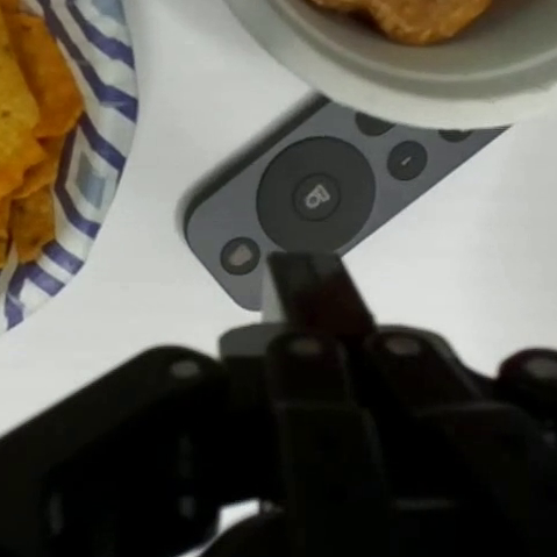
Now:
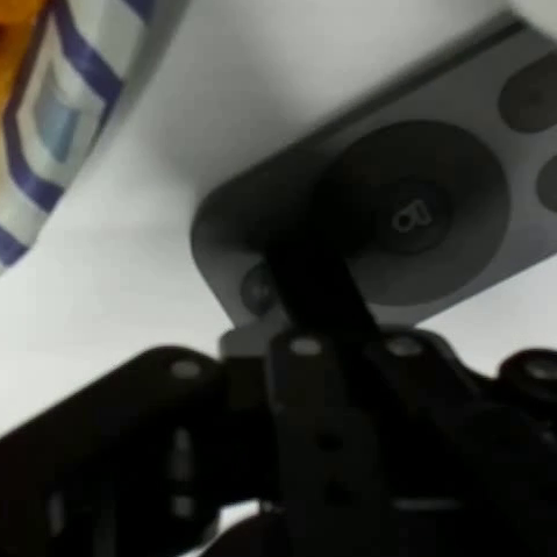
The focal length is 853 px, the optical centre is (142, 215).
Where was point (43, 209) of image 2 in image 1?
[91, 238]
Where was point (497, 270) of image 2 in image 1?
[361, 232]
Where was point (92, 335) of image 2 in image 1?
[116, 319]
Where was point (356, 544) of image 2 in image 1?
on the gripper
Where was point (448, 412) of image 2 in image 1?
on the gripper
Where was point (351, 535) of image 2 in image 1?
on the gripper
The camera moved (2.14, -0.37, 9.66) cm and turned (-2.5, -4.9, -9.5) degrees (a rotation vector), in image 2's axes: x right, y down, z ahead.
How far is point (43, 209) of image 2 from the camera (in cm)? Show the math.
In image 1: (91, 238)
Lens distortion: small
Corrected for the turn = (91, 238) rotated by (2.5, 4.9, 9.5) degrees = (164, 198)
Shift in x = 164 - 43 = 121 px
Pixels from centre = 164 - 142 = 22 px
Depth = (focal length * move right - pixels from centre * move ahead) / shift = (853 * 2.14 - 22 * 9.66) / 121 = (1825.42 - 212.52) / 121 = 1612.9 / 121 = 13.3 cm
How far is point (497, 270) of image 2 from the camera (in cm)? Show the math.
In image 1: (361, 232)
Lens distortion: small
Corrected for the turn = (361, 232) rotated by (2.5, 4.9, 9.5) degrees = (437, 238)
Shift in x = 437 - 497 = -60 px
Pixels from centre = 437 - 142 = 295 px
Depth = (focal length * move right - pixels from centre * move ahead) / shift = (853 * 2.14 - 295 * 9.66) / (-60) = (1825.42 - 2849.7) / (-60) = -1024.28 / (-60) = 17.1 cm
